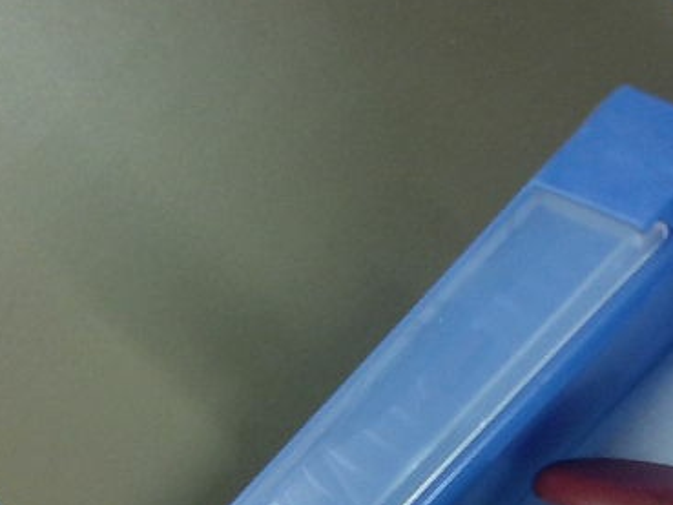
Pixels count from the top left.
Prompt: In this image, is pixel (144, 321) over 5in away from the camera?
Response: Yes

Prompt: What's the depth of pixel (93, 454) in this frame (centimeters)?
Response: Roughly 24.3cm

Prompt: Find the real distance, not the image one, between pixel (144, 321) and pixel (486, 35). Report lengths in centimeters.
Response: Roughly 12.3cm

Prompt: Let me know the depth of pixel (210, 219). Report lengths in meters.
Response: Roughly 0.241m

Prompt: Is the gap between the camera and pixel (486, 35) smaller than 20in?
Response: Yes

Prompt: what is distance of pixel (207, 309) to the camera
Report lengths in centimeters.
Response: Roughly 24.0cm

